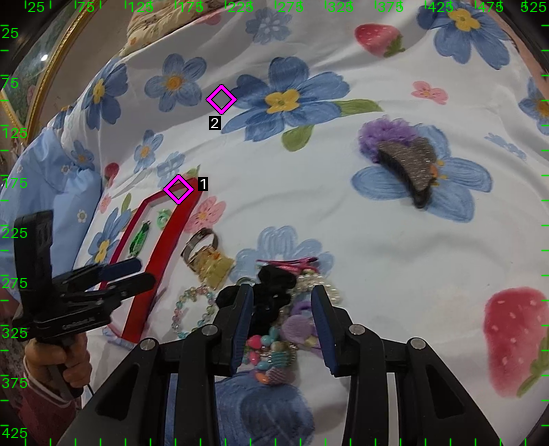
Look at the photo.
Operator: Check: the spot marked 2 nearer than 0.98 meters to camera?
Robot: yes
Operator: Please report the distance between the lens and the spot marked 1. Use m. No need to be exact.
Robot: 0.38
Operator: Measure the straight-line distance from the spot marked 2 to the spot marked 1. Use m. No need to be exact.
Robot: 0.26
